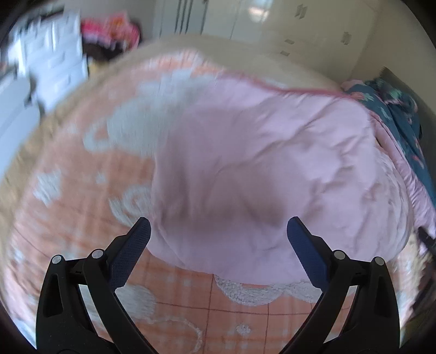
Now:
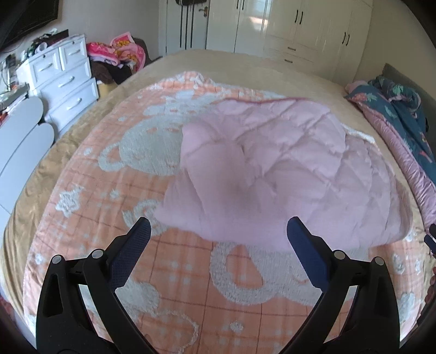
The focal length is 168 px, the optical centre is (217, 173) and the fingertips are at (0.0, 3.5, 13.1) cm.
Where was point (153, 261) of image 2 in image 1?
[147, 261]
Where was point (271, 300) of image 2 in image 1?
[278, 300]
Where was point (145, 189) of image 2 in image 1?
[136, 173]
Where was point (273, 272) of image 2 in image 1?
[279, 271]
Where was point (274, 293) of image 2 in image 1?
[281, 292]
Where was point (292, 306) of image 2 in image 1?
[298, 304]
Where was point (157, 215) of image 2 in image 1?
[151, 205]
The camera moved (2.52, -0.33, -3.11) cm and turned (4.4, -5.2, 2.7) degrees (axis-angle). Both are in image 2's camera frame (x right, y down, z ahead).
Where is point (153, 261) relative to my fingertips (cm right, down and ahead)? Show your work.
Same point in image 1: (147, 261)
Lens distortion: too large to triangulate
Estimated depth: about 19.1 cm
Right of the camera: about -8.6 cm
Down from the camera: about 11.8 cm
Offset = (right, down, depth) - fingertips = (-8.6, 11.8, 19.1) - (0.0, 3.5, 13.1) = (-8.6, 8.3, 6.0) cm
Would closing now pinch that exact spot? no
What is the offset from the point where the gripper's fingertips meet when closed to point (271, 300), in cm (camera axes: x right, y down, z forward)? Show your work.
Same point in image 1: (278, 300)
Lens distortion: too large to triangulate
Estimated depth: about 16.0 cm
Right of the camera: about 6.9 cm
Down from the camera: about 16.2 cm
Offset = (right, down, depth) - fingertips = (6.9, 16.2, 16.0) - (0.0, 3.5, 13.1) = (6.9, 12.7, 2.9) cm
Would closing now pinch that exact spot? no
